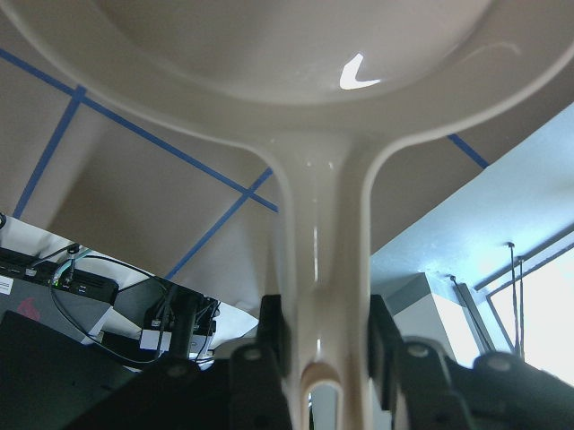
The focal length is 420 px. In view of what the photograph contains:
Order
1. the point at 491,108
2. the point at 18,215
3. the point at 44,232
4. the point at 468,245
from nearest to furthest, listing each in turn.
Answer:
the point at 491,108 → the point at 18,215 → the point at 44,232 → the point at 468,245

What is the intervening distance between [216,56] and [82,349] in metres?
0.600

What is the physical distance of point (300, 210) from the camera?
149mm

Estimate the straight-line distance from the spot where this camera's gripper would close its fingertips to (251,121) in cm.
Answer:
8.4

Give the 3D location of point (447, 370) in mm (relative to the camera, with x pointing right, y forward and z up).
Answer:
(36, 100, -37)

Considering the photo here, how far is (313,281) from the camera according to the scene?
0.482ft

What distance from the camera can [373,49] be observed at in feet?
0.640

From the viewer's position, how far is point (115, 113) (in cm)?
47.6

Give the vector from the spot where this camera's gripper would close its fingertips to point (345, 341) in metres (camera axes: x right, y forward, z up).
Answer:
(0.006, -0.015, -0.005)

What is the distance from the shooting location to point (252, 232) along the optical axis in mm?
608

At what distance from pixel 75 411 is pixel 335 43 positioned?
2.022 ft

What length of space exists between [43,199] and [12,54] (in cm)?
18.9

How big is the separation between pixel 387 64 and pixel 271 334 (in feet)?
0.456

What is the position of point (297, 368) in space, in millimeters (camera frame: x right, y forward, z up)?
(1, 143, -53)

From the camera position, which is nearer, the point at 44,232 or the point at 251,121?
the point at 251,121

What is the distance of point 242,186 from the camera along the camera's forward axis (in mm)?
553

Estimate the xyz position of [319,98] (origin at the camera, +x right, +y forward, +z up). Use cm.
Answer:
(1.2, 19.8, 5.4)

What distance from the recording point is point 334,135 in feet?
0.523

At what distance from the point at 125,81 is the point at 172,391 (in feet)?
0.392

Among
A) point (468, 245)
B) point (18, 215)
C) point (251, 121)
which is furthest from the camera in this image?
point (468, 245)

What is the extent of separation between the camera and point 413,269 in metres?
1.966

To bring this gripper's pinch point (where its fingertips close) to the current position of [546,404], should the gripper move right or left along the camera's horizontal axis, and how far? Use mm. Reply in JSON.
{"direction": "right", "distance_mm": 41}

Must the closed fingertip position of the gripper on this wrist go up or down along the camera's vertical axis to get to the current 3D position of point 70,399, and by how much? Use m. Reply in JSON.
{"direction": "down", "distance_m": 0.221}

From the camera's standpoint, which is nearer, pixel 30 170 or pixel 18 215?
pixel 30 170

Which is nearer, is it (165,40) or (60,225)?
(165,40)

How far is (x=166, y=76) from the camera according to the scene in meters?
0.181
